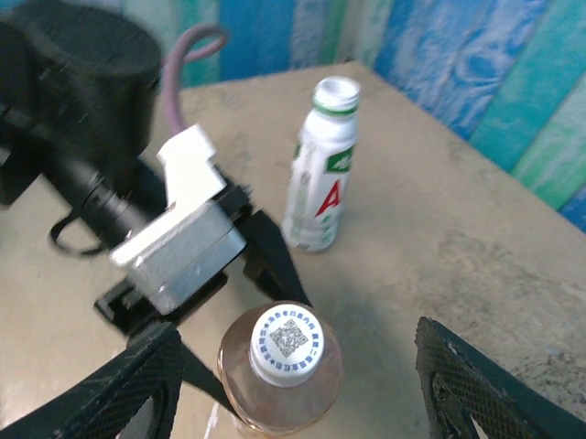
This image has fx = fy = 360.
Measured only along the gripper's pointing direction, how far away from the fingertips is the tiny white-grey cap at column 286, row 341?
about 0.032m
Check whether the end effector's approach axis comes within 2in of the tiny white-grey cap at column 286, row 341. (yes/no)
yes
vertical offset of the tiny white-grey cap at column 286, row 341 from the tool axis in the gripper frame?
0.035m down
